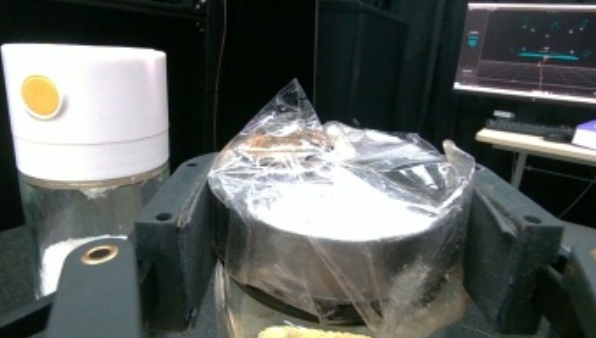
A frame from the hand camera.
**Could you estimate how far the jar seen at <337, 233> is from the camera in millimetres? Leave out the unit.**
57

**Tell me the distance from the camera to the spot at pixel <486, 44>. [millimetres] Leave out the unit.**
1507

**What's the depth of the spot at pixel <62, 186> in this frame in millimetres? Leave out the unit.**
142

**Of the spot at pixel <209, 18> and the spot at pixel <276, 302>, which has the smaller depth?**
spot at pixel <276, 302>

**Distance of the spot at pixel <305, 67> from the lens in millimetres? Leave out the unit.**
1302

